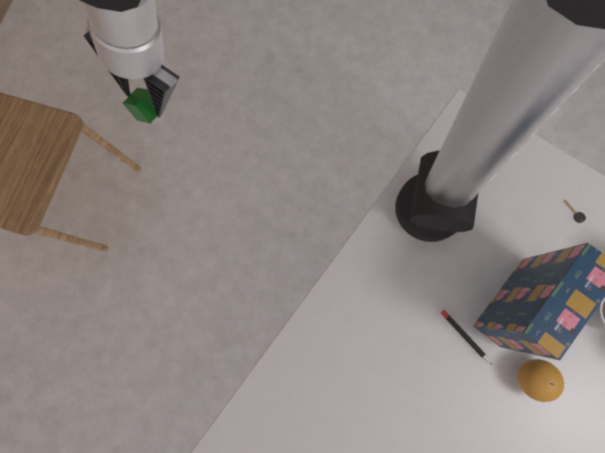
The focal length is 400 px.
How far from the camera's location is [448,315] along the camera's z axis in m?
0.76

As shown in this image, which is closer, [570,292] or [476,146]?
[476,146]

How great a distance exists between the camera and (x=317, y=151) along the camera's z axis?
5.745ft

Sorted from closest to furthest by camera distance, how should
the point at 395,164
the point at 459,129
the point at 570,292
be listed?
the point at 459,129 < the point at 570,292 < the point at 395,164

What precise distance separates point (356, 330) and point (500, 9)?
1811 mm

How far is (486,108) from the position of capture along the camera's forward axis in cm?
36.9

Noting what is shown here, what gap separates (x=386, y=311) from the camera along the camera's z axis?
0.78 metres

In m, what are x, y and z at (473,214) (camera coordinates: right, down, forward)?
(0.283, -0.021, 0.656)

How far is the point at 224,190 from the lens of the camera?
1739 millimetres

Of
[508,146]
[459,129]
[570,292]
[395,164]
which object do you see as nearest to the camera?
[508,146]

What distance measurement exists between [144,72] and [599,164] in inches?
73.49

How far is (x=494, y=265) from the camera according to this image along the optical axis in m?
0.78

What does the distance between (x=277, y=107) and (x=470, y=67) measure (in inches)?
35.09

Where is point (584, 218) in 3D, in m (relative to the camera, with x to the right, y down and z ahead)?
(0.561, -0.016, 0.787)

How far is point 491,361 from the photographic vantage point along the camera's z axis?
2.448 ft

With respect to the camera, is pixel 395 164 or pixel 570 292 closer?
pixel 570 292

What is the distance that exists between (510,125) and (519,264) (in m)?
0.49

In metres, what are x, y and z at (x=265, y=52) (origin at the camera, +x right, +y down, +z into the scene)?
(-0.173, -0.822, 1.867)

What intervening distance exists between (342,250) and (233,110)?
48.48 inches

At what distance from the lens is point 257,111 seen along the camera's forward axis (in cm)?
180.7

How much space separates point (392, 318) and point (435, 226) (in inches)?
7.95

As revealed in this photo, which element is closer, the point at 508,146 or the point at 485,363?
the point at 508,146

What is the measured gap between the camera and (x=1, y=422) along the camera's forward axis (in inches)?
62.76
